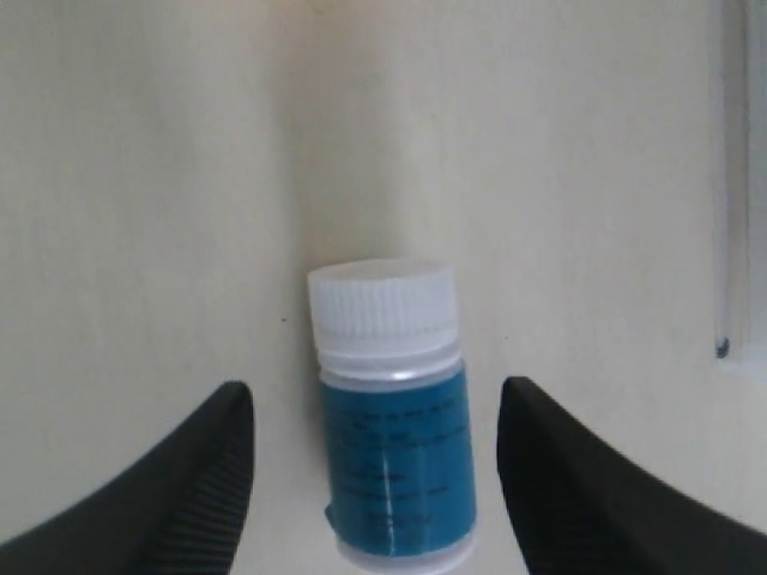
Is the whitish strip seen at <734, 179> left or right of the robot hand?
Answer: right
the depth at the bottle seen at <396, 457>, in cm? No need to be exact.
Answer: 13cm
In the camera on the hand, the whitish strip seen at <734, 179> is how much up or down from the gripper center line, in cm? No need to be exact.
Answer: up by 2cm
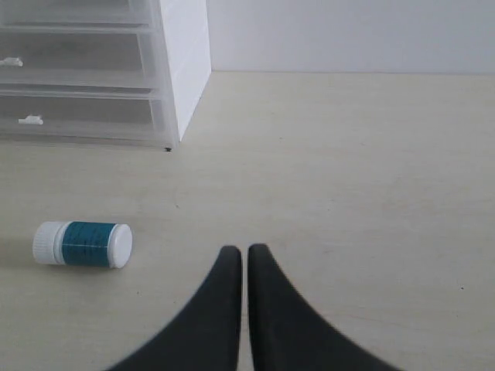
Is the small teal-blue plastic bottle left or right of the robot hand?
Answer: left
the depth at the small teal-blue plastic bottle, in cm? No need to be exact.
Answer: 31cm
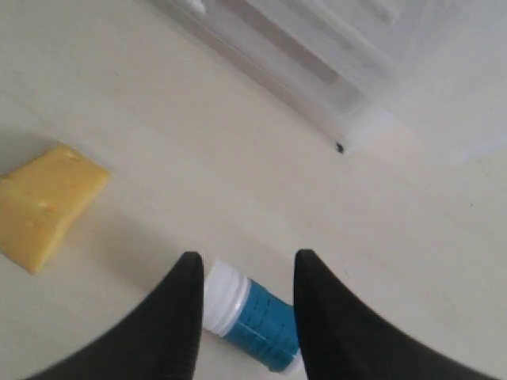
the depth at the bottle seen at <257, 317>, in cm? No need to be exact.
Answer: 22cm
